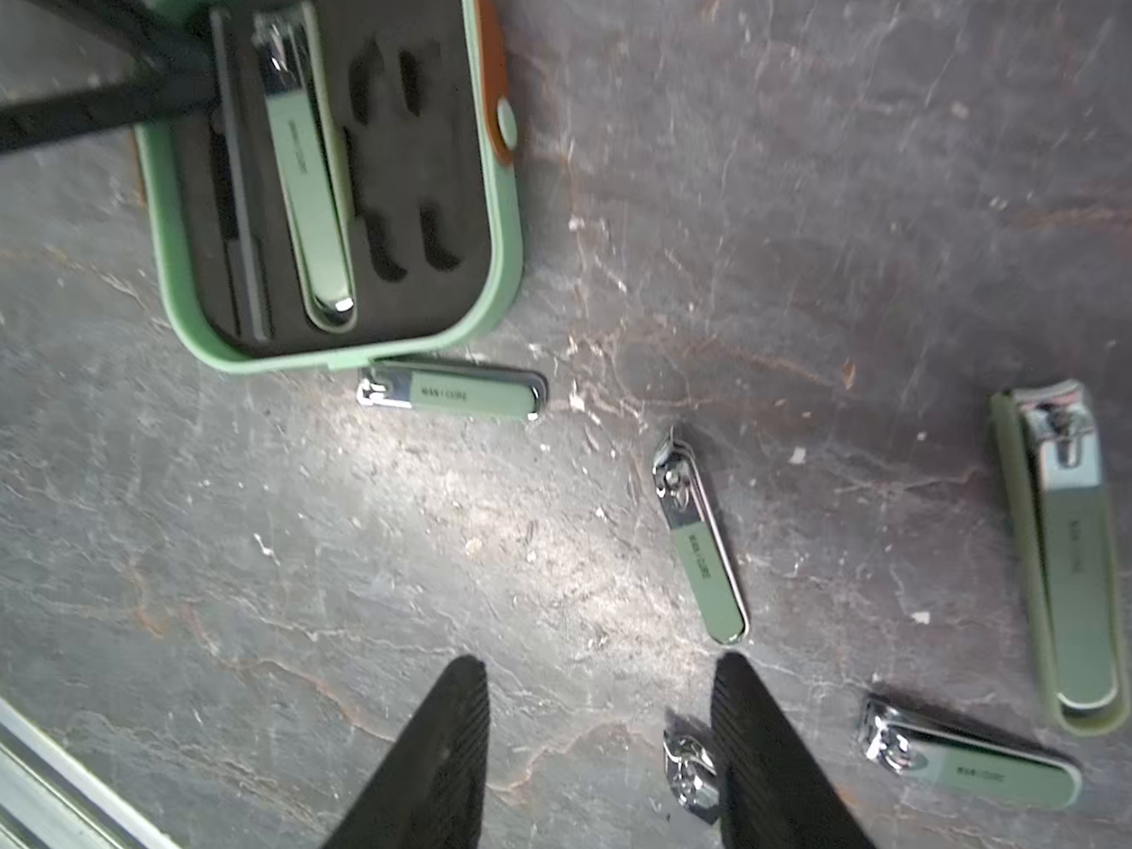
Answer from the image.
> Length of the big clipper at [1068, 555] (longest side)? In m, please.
0.090
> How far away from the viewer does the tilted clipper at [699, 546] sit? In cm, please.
17.0
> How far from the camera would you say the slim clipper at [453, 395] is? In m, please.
0.179
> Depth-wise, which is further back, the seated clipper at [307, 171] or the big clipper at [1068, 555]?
seated clipper
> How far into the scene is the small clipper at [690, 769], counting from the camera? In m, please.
0.174
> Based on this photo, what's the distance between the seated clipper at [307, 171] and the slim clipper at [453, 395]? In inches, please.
3.0
